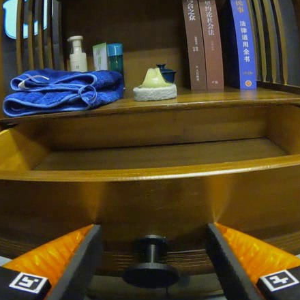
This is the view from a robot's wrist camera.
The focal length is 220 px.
Query: Does the gap between the lens and the blue towel at (62,91) exceed 20 centimeters?
A: No B: Yes
Result: B
Query: am i right that the tabletop at (205,99) is further from camera than point (245,248)
A: No B: Yes
Result: B
Query: For point (38,210) and point (60,163), which is farther from the camera?
A: point (60,163) B: point (38,210)
Result: A
